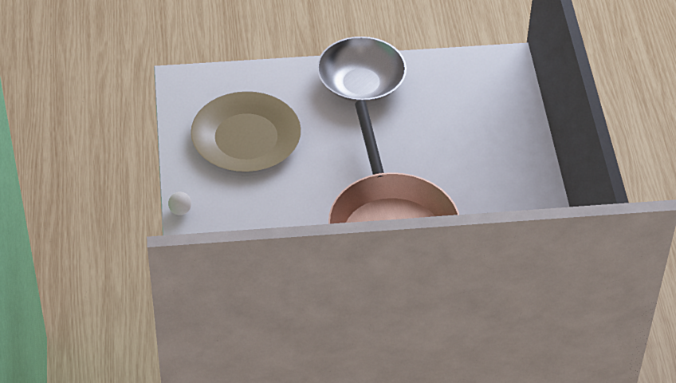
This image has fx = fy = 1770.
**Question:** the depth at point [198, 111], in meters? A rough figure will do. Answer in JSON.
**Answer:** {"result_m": 3.4}

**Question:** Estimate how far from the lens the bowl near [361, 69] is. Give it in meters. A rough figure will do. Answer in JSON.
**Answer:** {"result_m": 3.5}

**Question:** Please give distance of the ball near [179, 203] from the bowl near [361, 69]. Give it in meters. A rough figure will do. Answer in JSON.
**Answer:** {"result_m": 0.5}

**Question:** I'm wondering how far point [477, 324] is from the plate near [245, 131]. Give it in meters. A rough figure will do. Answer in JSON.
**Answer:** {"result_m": 0.8}

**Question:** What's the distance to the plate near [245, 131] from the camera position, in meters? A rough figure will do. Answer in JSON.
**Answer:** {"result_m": 3.4}

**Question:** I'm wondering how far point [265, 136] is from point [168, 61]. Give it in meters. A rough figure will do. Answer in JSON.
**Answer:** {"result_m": 1.4}

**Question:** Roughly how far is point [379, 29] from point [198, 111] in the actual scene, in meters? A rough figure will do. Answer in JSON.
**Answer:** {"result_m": 1.5}

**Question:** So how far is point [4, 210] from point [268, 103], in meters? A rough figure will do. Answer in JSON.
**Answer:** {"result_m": 0.6}

